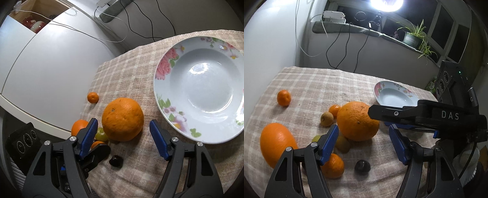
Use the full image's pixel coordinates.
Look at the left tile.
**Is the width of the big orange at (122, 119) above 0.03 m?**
yes

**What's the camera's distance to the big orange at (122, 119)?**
0.127 m

